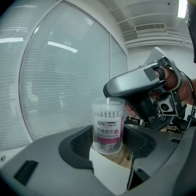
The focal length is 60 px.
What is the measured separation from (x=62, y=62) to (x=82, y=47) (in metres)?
0.298

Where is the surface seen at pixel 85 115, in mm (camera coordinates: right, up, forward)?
(-150, -200, 652)

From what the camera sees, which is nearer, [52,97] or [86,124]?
[52,97]

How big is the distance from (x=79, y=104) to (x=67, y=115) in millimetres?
155

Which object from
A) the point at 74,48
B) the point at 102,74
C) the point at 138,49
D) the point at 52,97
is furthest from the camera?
the point at 138,49

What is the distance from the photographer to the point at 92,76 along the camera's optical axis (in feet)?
2.188

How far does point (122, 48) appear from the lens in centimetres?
120.9

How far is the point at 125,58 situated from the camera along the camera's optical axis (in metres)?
1.369

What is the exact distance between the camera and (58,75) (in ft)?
1.388

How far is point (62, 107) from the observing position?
1.552 ft

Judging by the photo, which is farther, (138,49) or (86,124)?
(138,49)

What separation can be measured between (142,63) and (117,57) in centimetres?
101.8

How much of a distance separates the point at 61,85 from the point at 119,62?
1.234 metres

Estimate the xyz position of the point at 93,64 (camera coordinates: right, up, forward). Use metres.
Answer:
(-0.059, 0.420, 0.662)

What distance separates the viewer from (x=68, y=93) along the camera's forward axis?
50.6 cm

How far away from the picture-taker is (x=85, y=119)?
65.5cm

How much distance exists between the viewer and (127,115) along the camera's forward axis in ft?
6.347
